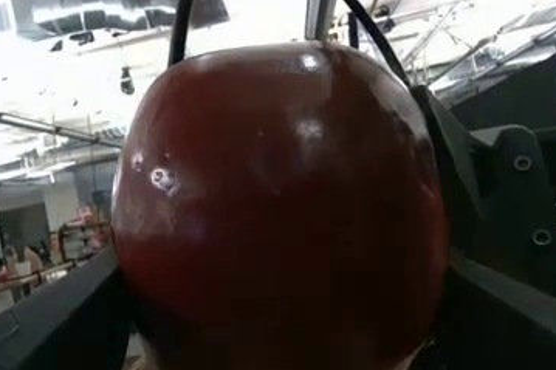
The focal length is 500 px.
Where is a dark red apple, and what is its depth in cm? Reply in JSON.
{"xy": [281, 231], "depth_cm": 8.1}
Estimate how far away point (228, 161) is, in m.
0.082
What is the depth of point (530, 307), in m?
0.076
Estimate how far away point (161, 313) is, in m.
0.087
